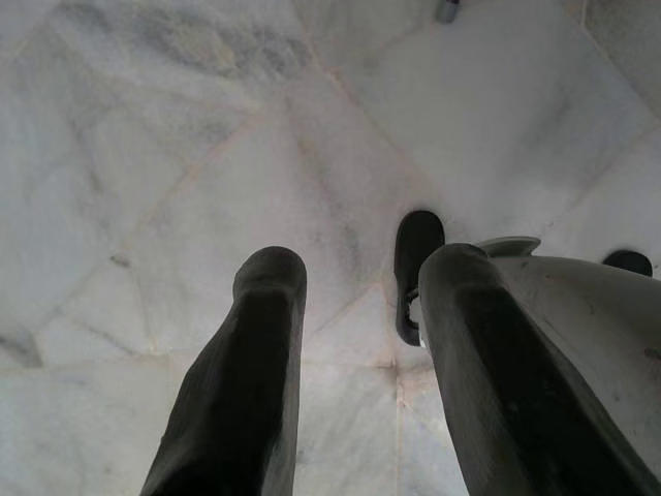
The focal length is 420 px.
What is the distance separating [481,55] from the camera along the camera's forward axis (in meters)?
0.572

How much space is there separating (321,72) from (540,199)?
353mm

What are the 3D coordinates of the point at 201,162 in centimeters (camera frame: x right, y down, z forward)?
(-19.5, -12.3, 61.9)

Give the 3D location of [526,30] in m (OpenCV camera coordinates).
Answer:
(0.258, -0.292, 0.568)

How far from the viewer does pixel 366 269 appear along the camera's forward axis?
61.7 cm

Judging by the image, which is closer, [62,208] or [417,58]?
[417,58]

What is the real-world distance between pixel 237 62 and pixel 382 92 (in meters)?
0.210

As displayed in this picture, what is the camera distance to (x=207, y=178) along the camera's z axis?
0.621 metres

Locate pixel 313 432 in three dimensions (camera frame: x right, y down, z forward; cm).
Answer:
(-3.3, 28.6, 65.1)

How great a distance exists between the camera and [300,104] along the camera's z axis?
0.597 meters

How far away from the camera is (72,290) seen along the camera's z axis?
2.172ft

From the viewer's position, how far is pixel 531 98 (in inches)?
22.63

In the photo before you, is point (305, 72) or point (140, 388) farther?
point (140, 388)

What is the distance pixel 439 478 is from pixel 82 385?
0.583 meters

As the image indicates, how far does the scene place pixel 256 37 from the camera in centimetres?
59.2

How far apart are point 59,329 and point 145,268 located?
181 mm

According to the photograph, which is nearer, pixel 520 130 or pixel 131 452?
pixel 520 130

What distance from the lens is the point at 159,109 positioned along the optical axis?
615mm

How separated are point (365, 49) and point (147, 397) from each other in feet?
2.044

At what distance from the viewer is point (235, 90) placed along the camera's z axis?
60.1cm

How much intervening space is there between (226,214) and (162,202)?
0.100 metres
